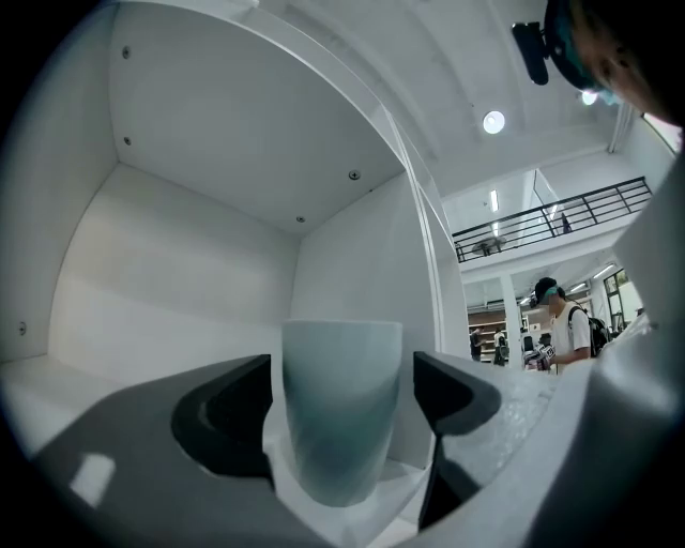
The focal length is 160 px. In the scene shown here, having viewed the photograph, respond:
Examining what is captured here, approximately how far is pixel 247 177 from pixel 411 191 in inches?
8.23

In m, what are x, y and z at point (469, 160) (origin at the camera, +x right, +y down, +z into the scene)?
(3.272, -2.983, 3.039)

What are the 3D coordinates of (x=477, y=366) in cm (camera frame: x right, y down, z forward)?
(7.1, 4.9, 6.4)

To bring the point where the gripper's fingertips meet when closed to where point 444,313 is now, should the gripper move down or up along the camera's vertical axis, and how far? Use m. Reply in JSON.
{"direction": "down", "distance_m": 0.039}

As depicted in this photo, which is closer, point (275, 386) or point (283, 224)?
point (275, 386)

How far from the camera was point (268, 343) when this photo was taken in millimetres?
235

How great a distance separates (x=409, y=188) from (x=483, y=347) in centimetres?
553.1

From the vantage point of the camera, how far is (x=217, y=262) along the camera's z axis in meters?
0.203

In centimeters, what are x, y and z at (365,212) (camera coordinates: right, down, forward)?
(2.9, -8.3, 20.7)

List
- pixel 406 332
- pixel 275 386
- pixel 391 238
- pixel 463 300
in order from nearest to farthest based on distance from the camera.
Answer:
1. pixel 406 332
2. pixel 391 238
3. pixel 275 386
4. pixel 463 300

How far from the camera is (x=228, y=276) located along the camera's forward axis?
0.212m

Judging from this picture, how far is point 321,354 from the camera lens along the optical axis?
3.08 inches

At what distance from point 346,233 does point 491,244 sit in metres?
4.558

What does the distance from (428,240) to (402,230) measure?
2.8cm

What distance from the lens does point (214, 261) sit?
0.656ft

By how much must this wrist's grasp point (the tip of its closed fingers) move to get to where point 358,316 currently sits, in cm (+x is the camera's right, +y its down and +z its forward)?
(0.8, -0.8, 6.2)

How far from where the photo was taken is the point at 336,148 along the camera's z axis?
0.150 metres

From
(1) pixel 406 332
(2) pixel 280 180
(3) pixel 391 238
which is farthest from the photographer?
(2) pixel 280 180

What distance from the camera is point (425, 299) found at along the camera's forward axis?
12.6cm

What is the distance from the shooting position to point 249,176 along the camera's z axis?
0.584 feet

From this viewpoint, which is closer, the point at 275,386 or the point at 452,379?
the point at 452,379

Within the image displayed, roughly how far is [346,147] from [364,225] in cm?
9.5

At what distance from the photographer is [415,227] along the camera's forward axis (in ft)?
0.489

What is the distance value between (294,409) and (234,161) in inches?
10.19

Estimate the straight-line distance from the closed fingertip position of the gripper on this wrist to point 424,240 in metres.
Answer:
0.113

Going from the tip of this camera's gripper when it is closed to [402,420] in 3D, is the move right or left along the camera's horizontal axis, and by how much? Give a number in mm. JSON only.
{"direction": "right", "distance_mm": 42}

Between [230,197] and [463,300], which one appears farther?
[463,300]
